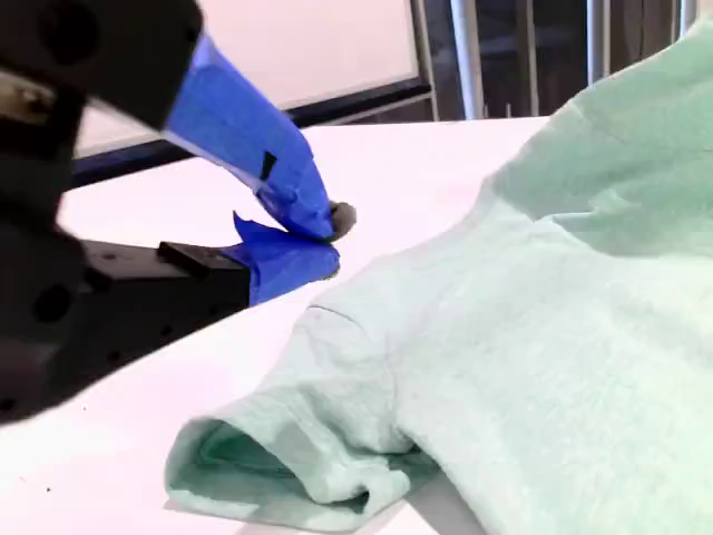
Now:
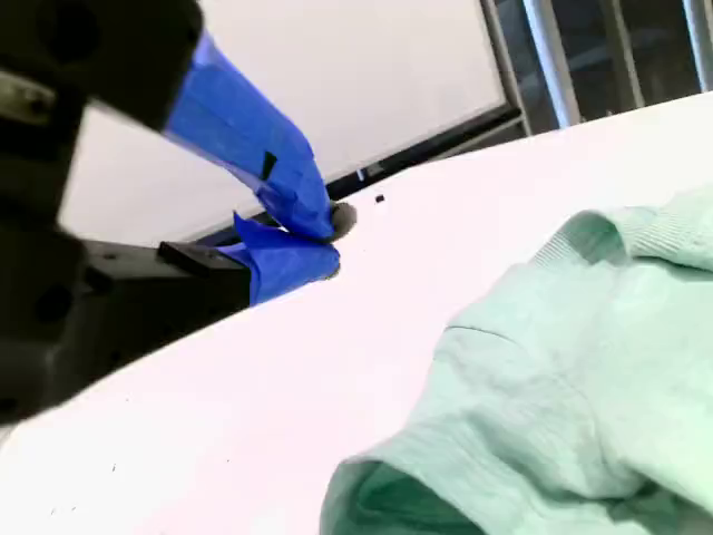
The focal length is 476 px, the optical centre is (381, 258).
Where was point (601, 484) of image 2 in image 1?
[386, 443]
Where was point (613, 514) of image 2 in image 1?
[391, 465]
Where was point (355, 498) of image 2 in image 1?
[200, 449]
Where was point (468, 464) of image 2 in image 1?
[295, 426]
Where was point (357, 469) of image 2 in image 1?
[203, 426]
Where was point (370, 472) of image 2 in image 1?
[214, 429]
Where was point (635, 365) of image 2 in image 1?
[439, 353]
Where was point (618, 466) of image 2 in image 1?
[397, 431]
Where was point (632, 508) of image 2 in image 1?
[405, 461]
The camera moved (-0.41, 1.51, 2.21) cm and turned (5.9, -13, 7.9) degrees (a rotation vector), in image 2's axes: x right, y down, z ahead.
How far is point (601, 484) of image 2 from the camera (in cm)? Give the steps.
In image 1: (386, 443)
Lens distortion: too large to triangulate
Depth by eye ≈ 8.9 cm
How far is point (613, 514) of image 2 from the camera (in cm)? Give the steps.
In image 1: (391, 465)
Lens distortion: too large to triangulate
Depth by eye ≈ 8.7 cm
